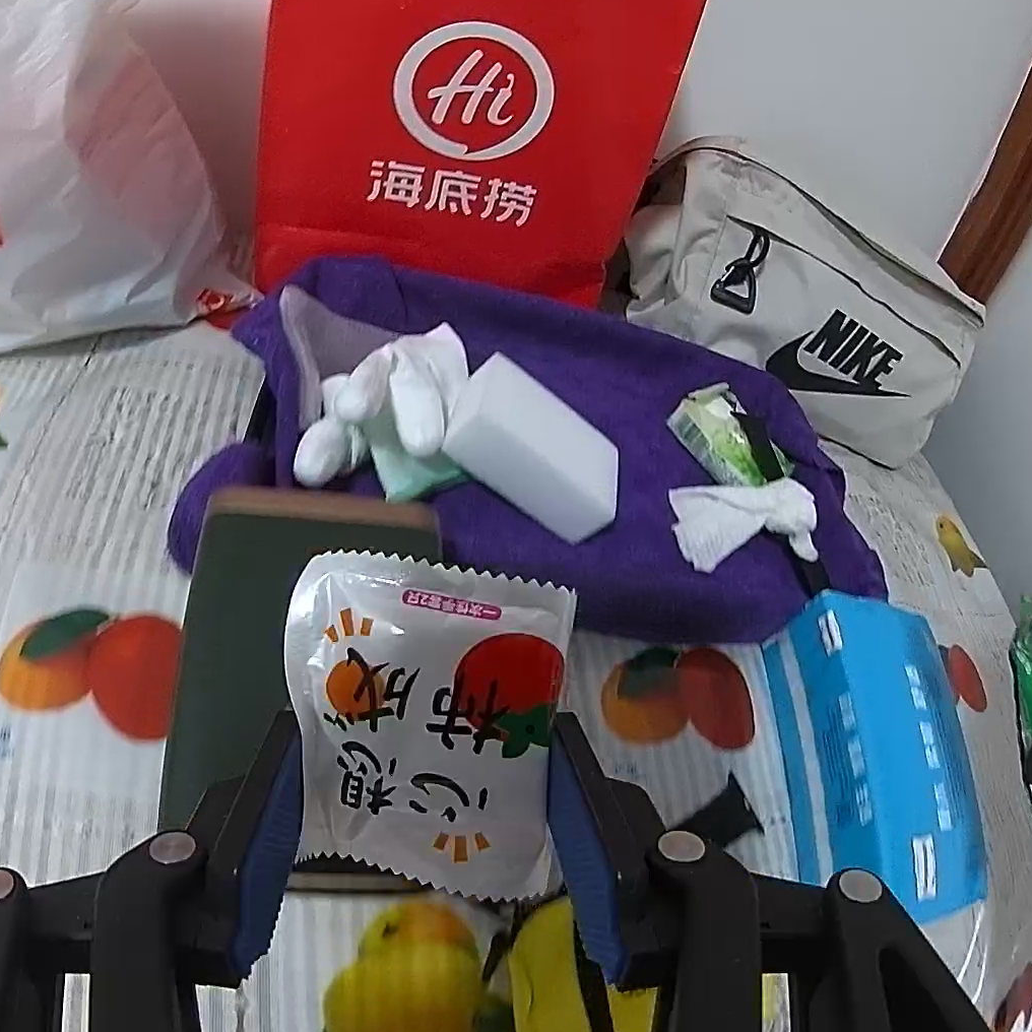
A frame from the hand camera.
Prompt: Suppose the picture is mirrored left-to-right. Is the crumpled white tissue then to the right or left of the white sponge block @ (532, 444)?
Response: left

Prompt: Trimming a strip off just one side edge, which side, left or right, would you crop to cut out the green tissue packet @ (720, 429) but keep the white sponge block @ (532, 444)?
Response: right

Prompt: To move the view from the crumpled white tissue over to the white snack packet @ (431, 728), should the camera pan right or left?
Response: left

Prompt: If a point cloud filter discards everything nearer than a cutoff distance, which of the white snack packet @ (431, 728) or the crumpled white tissue could survive while the other is cut?
Response: the crumpled white tissue

Prompt: Is the claim 'the green tissue packet @ (720, 429) is not on the right side of the photo' correct?
Response: no

